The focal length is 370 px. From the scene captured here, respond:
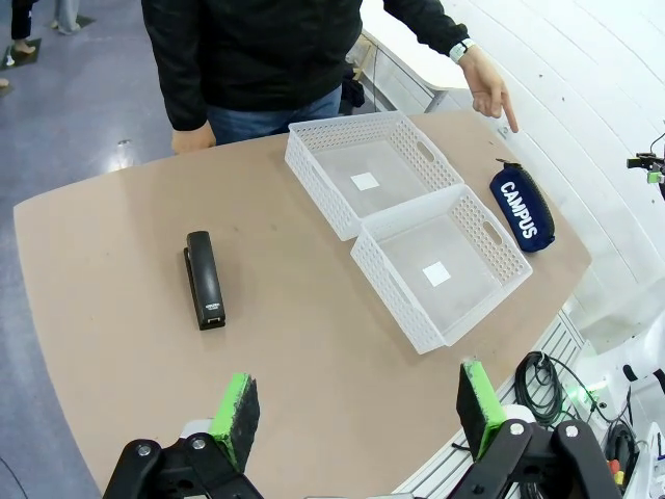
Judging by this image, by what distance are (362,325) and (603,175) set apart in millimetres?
1856

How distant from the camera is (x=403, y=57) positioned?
1077 millimetres

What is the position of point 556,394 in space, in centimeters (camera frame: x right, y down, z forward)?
(54.6, 31.5, 79.9)

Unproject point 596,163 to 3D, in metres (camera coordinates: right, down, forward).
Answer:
(1.388, -0.568, 1.634)

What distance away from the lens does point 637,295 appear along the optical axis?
5.315ft

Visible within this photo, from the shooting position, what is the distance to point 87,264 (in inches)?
16.23

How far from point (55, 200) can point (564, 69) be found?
2232 mm

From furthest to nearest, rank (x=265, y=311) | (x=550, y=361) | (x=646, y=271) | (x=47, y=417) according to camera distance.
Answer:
(x=646, y=271) → (x=47, y=417) → (x=550, y=361) → (x=265, y=311)

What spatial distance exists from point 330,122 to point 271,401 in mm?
475

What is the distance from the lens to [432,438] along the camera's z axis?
48.0 cm

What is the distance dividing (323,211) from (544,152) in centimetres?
186.3

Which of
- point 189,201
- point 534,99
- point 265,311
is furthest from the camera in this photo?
point 534,99

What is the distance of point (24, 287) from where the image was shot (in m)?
1.093

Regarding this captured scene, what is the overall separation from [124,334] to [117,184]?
235 millimetres

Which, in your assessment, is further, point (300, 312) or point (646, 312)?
point (646, 312)

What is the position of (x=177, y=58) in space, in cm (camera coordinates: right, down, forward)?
(-24.5, -31.8, 46.9)

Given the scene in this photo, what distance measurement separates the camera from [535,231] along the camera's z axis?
0.746 meters

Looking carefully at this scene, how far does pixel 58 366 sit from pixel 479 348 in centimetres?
61.9

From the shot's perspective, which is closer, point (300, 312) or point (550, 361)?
point (300, 312)

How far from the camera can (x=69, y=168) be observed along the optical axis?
4.611 feet

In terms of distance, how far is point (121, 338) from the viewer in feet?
1.280

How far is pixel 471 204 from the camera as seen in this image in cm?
68.5

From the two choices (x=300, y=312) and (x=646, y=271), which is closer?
(x=300, y=312)
